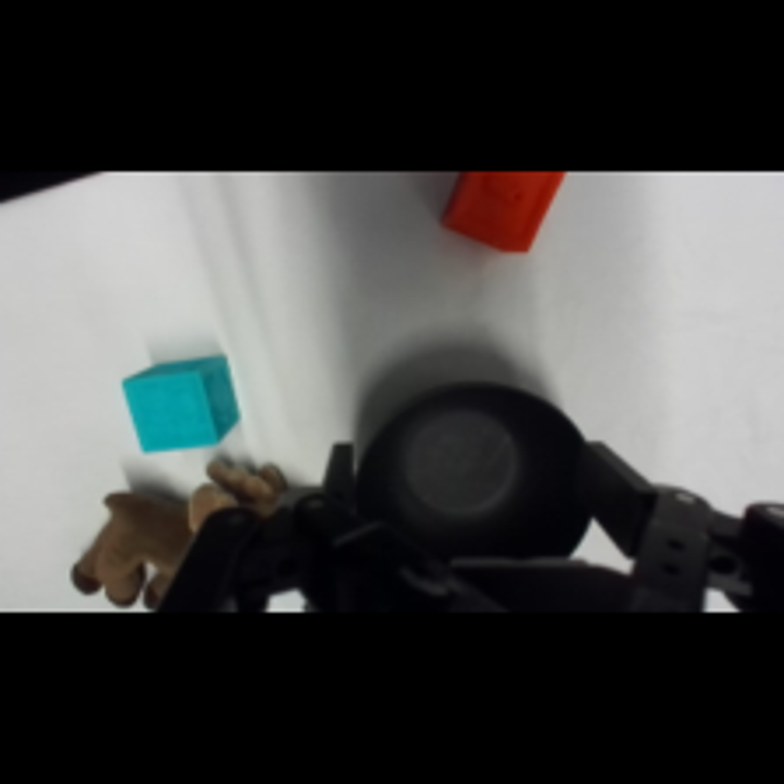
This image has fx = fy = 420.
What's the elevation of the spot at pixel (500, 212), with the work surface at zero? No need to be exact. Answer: 50 millimeters
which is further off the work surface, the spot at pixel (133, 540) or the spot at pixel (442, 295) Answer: the spot at pixel (133, 540)
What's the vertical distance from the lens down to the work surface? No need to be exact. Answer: 334 millimeters
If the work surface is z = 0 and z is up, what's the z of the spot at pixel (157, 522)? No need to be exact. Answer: 41 millimeters
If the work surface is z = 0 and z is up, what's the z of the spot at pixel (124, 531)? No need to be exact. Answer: 47 millimeters
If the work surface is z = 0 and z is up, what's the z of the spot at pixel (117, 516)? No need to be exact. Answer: 44 millimeters
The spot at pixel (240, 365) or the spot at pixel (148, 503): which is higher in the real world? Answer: the spot at pixel (148, 503)
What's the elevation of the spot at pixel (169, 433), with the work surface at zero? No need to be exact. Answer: 51 millimeters
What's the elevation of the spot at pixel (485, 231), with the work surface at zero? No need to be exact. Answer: 48 millimeters
